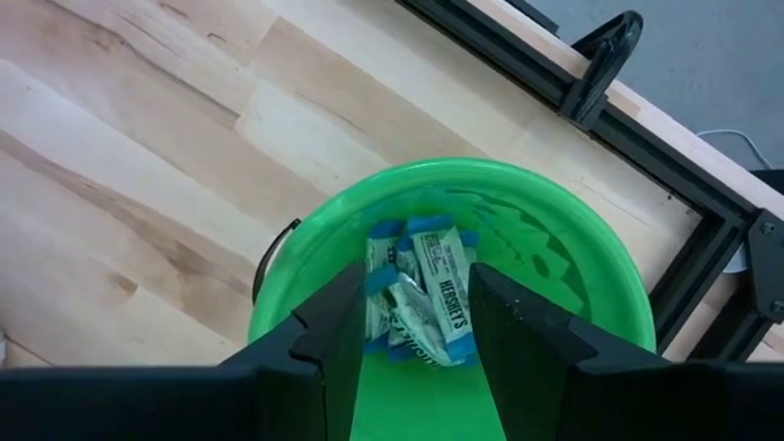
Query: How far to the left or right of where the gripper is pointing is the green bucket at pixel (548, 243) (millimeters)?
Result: 67 to the right
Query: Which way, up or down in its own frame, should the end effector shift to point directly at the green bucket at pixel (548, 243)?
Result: down
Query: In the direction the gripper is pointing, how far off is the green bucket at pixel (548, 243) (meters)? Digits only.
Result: 0.084
